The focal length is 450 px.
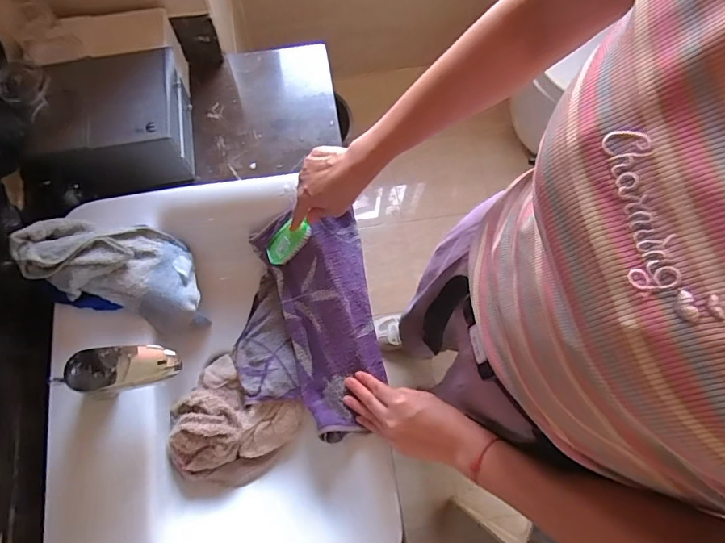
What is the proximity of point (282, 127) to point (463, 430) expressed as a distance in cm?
58.2

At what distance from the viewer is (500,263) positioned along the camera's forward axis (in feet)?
1.314

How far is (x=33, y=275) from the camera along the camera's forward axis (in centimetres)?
52.9

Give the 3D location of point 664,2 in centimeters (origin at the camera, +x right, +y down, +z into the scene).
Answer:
(12.9, -11.7, 20.8)

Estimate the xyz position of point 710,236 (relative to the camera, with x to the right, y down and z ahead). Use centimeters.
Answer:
(13.3, -1.4, 18.8)

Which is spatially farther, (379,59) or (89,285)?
(379,59)

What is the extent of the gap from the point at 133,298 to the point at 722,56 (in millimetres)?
596

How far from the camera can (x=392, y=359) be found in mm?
1320

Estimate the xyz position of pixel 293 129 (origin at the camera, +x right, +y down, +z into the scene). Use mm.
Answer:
(-127, -256, 798)

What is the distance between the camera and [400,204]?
143.6 cm

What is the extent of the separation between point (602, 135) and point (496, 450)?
34.2 centimetres

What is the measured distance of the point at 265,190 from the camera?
0.663m

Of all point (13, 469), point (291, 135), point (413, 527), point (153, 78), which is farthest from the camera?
point (413, 527)

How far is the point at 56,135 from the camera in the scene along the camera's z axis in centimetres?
60.3

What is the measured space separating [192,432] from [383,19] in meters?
1.229

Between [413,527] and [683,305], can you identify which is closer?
[683,305]

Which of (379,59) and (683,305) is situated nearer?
(683,305)

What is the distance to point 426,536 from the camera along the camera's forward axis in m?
1.198

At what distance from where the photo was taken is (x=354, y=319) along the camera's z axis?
60.7cm

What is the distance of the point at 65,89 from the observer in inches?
24.43

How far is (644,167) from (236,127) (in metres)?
0.714

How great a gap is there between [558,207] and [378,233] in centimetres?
119.6

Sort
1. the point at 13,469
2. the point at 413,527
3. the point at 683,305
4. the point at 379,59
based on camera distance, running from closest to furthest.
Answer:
the point at 683,305 < the point at 13,469 < the point at 413,527 < the point at 379,59
